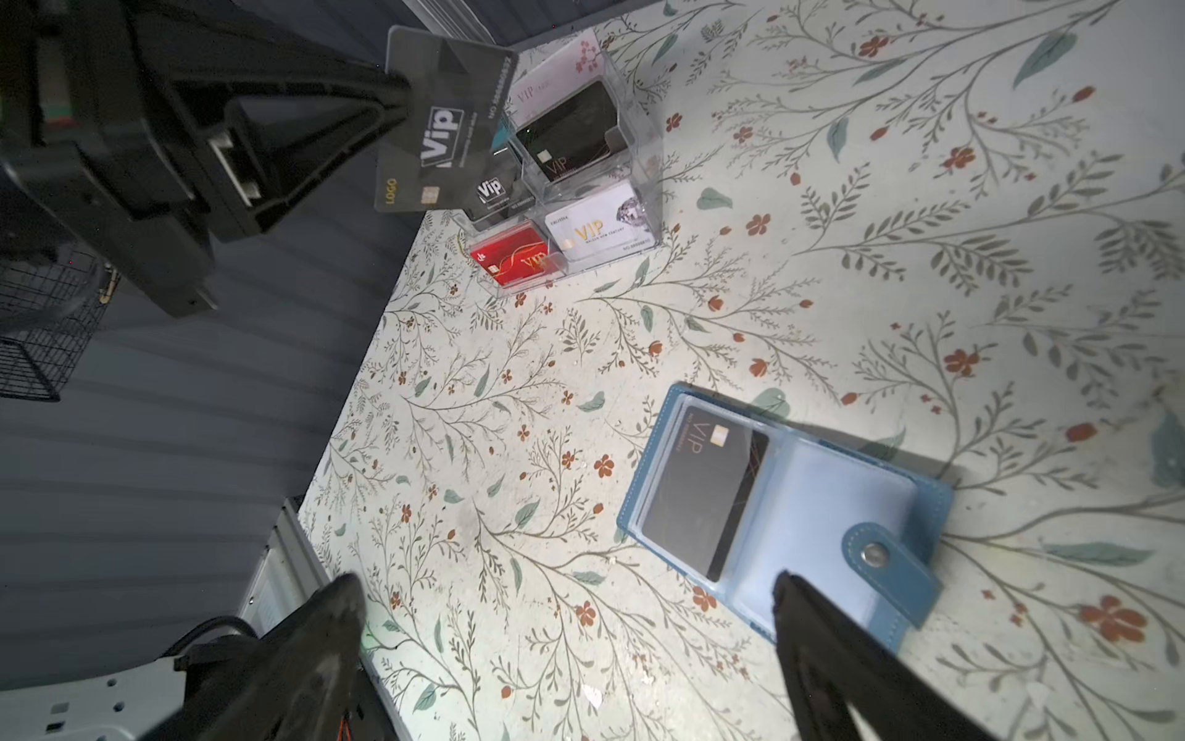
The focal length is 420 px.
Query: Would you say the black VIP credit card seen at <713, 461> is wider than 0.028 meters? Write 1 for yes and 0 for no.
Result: 1
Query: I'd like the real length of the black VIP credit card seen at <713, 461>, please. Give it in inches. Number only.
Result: 3.4
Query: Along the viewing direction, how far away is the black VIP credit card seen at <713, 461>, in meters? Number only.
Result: 0.259
